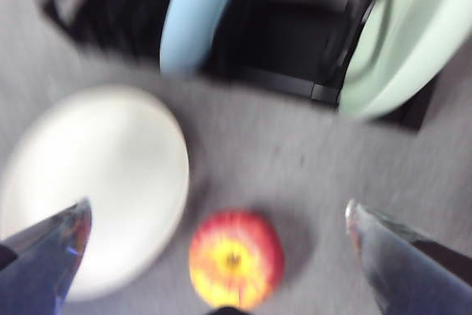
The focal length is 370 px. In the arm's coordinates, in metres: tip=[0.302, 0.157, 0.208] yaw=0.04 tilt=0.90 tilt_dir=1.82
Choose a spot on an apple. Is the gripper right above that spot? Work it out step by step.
Apple: pixel (236, 253)
Where the gripper would land: (272, 272)
Gap right in the picture: about -0.024 m
Gap up in the picture: about 0.012 m
Picture right, in the arm's axes = (cos(yaw), sin(yaw)) = (cos(0.04), sin(0.04)) = (0.999, 0.040)
Picture up, in the arm's axes = (-sin(yaw), cos(yaw)) = (-0.040, 0.999)
Move = gap right * picture right + gap up * picture up = -0.024 * (0.999, 0.040) + 0.012 * (-0.040, 0.999) = (-0.024, 0.011) m
Target = tip + move = (0.302, 0.157) + (-0.024, 0.011) = (0.278, 0.168) m
Distance to move = sqrt((-0.024)^2 + 0.011^2) = 0.026 m
Lined up (within 0.02 m)? 0.026 >= 0.02, so no
